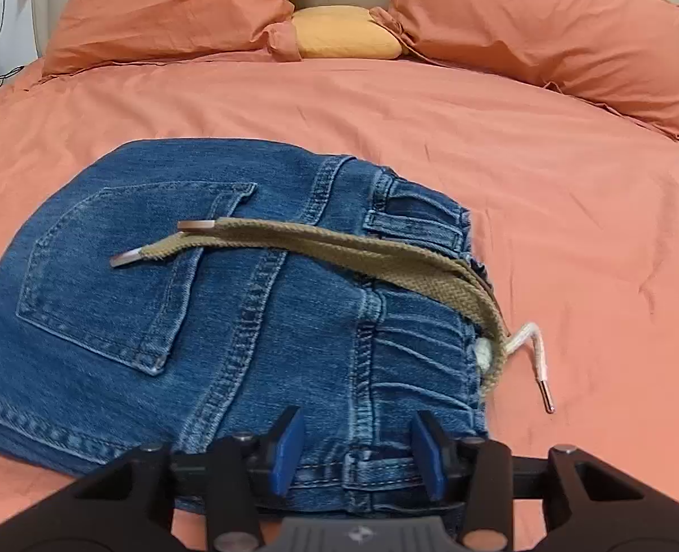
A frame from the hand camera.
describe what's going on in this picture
a folded piece of blue denim clothing lies on a bed with an orange sheet, with a flat tan cord draped across it and a white cord end poking out at the side. orange pillows and a yellow one sit at the back. a black gripper with blue pads is at the bottom of the view.
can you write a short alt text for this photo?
a gripper reaches toward folded blue denim clothing with a tan drawstring on an orange bed.
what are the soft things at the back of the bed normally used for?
resting your head on
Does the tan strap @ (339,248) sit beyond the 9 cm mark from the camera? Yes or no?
yes
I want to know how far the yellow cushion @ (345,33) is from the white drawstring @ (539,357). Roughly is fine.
74 cm
